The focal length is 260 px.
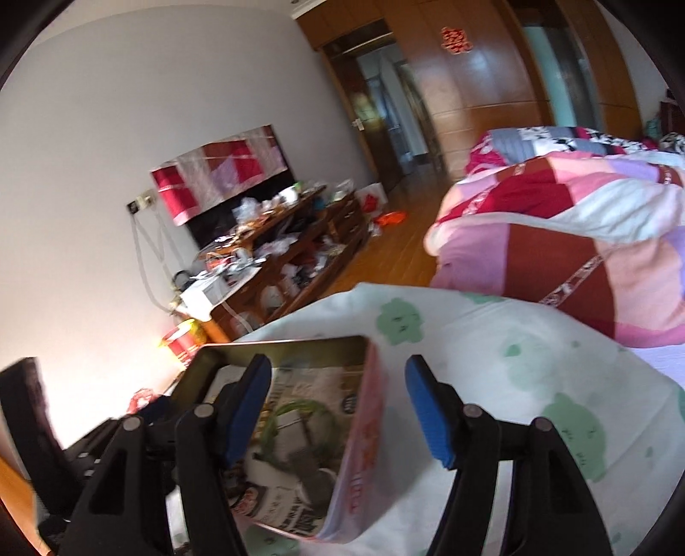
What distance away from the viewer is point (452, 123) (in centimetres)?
207.4

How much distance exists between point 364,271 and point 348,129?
1.887 metres

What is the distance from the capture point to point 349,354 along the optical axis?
0.214 meters

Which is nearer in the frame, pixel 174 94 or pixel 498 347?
pixel 498 347

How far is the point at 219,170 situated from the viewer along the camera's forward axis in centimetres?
129.0

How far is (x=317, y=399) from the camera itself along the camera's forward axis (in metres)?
0.211

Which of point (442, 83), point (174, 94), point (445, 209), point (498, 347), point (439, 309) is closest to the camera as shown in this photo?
point (498, 347)

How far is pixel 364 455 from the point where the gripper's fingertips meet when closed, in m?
0.062

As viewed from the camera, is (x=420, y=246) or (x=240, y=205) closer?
(x=240, y=205)

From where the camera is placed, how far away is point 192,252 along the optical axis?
1354 mm

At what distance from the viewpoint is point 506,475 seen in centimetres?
9.9

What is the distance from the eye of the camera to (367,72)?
9.045ft

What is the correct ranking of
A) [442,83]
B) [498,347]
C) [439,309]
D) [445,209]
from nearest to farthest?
[498,347] → [439,309] → [445,209] → [442,83]

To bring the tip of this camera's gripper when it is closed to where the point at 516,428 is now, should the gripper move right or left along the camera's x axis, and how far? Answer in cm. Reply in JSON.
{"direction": "right", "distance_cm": 6.2}

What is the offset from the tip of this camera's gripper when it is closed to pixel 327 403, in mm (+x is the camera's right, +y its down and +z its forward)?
(-6, 56, 74)

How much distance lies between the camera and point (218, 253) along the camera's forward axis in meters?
1.257

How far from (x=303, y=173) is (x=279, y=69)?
114.8 centimetres

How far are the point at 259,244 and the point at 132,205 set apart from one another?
2.584 feet

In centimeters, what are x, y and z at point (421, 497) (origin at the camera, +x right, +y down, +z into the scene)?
(5.2, 12.4, 11.6)

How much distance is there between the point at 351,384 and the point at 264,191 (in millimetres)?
1599

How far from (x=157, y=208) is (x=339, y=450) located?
1522 millimetres

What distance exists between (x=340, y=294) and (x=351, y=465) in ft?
0.724

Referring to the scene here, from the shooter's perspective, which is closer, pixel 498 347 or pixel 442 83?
pixel 498 347

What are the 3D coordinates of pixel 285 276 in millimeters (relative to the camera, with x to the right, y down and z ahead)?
(-264, -83, 1404)

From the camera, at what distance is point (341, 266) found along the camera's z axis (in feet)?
5.700

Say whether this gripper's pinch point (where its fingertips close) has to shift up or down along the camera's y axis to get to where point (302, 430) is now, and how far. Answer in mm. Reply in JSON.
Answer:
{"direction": "down", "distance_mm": 51}

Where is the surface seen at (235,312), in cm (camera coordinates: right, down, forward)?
(-43.7, 9.2, 110.7)
